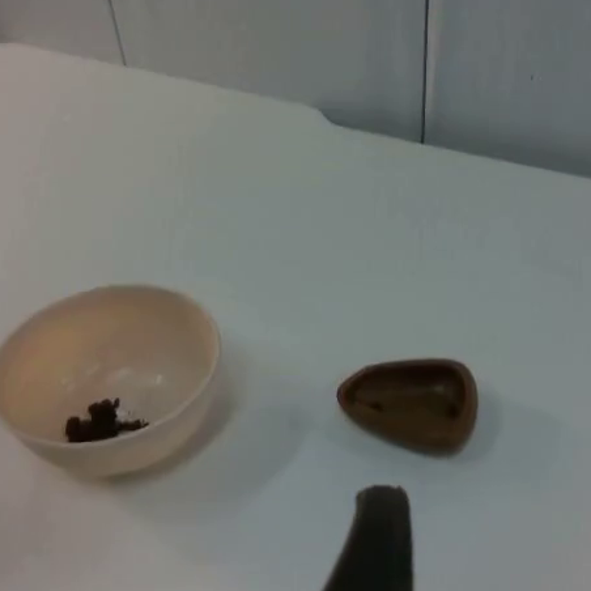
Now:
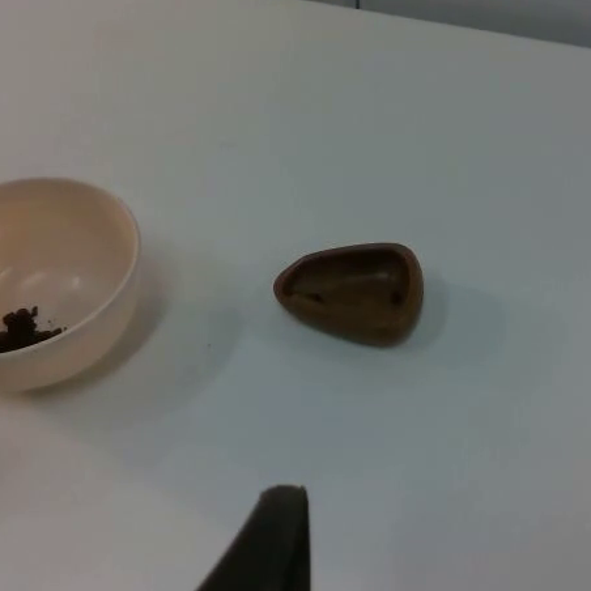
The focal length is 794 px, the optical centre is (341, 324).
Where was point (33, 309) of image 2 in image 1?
[115, 400]
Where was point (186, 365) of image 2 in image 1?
[252, 462]
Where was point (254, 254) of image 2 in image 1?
[319, 361]
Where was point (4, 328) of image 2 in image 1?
[88, 417]
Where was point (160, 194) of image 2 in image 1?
[235, 301]
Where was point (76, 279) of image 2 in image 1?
[156, 376]
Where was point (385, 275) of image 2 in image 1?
[441, 389]
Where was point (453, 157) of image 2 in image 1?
[508, 282]
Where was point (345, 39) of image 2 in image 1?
[411, 170]
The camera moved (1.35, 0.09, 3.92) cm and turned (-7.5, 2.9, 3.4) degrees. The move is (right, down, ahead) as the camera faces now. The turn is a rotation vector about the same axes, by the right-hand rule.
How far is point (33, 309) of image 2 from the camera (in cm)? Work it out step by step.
Match in image 1: (115, 400)
Lens distortion: small
Without the rotation = (115, 400) rotated by (7.5, -2.9, -3.4) degrees = (74, 311)
Parallax in x = 74 - 33 = 41 px
Pixels from centre = 74 - 341 = -267 px
Depth = (focal length * move right - pixels from centre * move ahead) / parallax = (794 * 1.35 - (-267) * 3.92) / 41 = (1071.9 - (-1046.64)) / 41 = 2118.54 / 41 = 51.7 cm
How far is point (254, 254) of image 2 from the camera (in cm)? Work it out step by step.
Match in image 1: (319, 361)
Lens distortion: small
Without the rotation = (319, 361) rotated by (7.5, -2.9, -3.4) degrees = (278, 259)
Parallax in x = 278 - 254 = 24 px
Pixels from centre = 278 - 341 = -63 px
Depth = (focal length * move right - pixels from centre * move ahead) / parallax = (794 * 1.35 - (-63) * 3.92) / 24 = (1071.9 - (-246.96)) / 24 = 1318.86 / 24 = 55.0 cm
